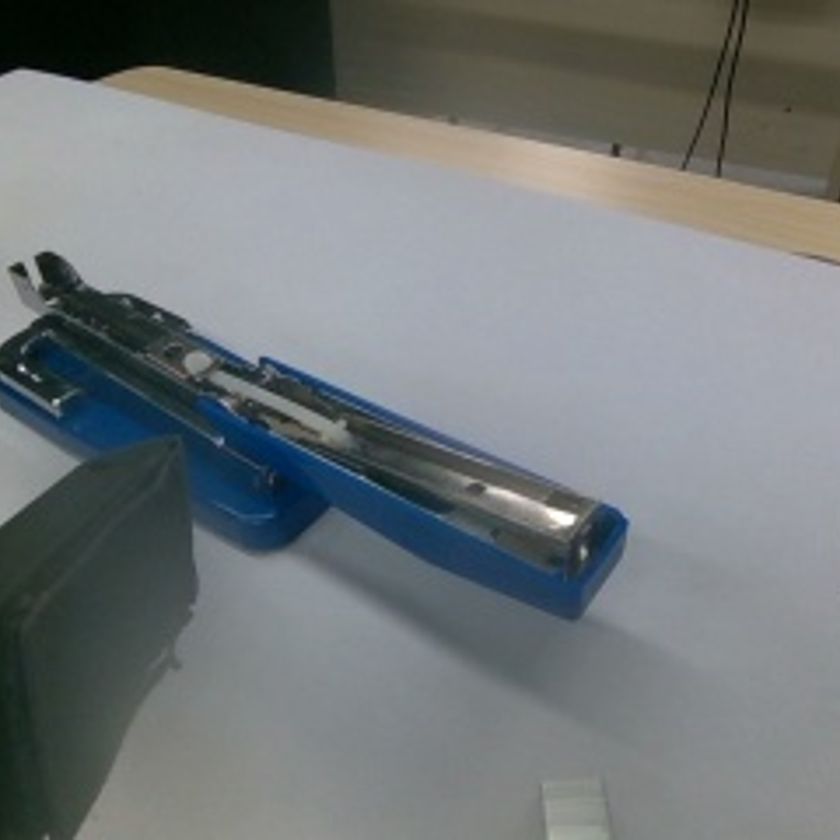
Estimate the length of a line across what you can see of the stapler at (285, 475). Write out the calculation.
Actual size ~ 4.8 cm
Edge pixels: (252, 548), (328, 382)
Size in the image = sqrt((328 - 252)**2 + (548 - 382)**2) = 183 px
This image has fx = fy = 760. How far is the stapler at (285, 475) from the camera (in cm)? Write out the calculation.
Depth = focal length * actual size / size in the image = 760 * 4.8 / 183 = 19.9 cm
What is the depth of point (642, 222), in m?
0.331
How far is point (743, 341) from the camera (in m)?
0.264
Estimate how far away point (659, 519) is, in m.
0.205
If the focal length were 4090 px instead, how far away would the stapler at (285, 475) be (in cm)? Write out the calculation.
Depth = focal length * actual size / size in the image = 4090 * 4.8 / 183 = 107.3 cm
